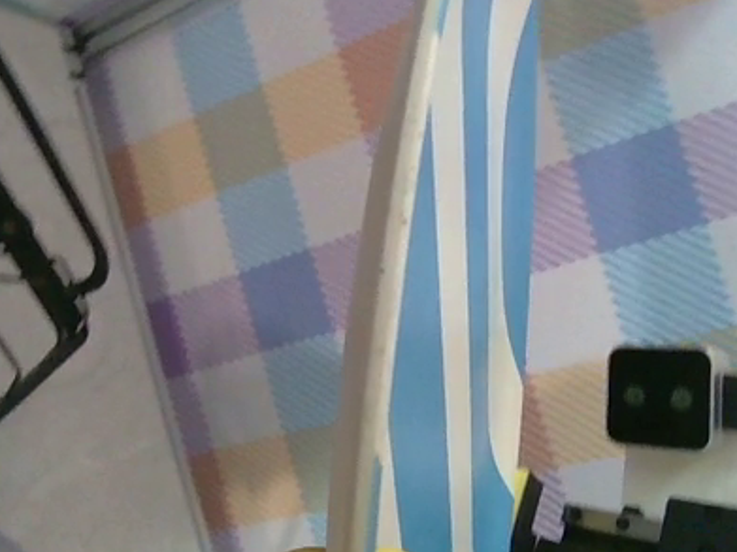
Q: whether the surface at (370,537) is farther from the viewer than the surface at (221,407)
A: No.
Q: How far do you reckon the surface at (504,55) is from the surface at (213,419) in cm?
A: 70.8 cm.
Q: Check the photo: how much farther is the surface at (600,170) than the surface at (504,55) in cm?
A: 50.8 cm.
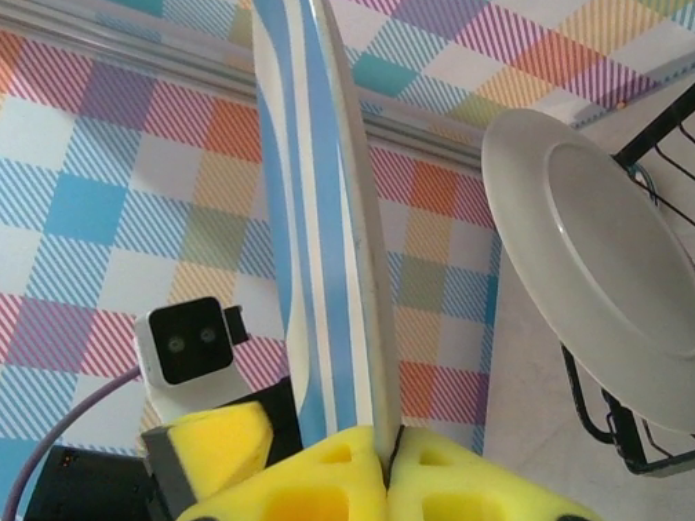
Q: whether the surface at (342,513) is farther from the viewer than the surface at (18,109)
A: No.
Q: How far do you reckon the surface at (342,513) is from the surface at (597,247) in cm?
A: 23.2 cm.
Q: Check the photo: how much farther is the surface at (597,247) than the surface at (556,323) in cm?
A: 3.4 cm.
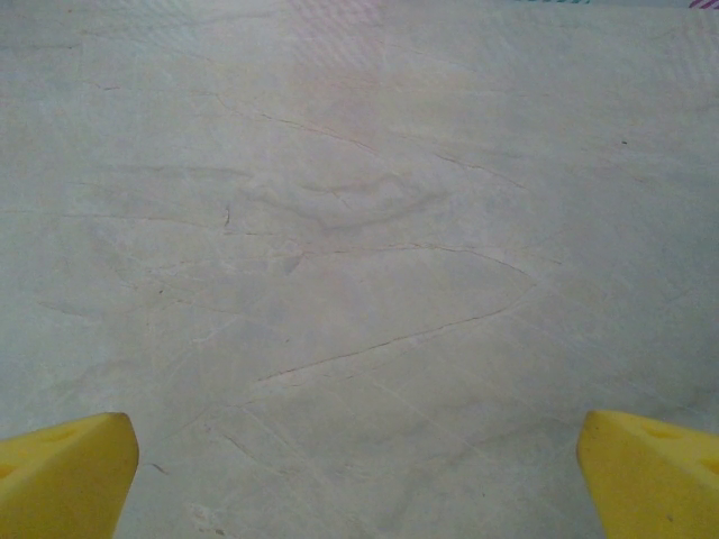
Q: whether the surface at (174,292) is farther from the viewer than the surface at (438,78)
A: No.
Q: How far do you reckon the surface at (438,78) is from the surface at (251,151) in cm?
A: 13.4 cm.
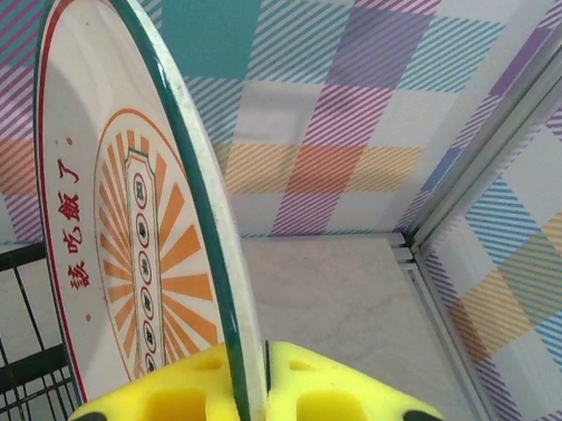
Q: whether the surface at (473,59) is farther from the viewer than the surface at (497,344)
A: No.
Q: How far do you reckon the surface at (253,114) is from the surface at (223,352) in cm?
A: 42.3 cm.
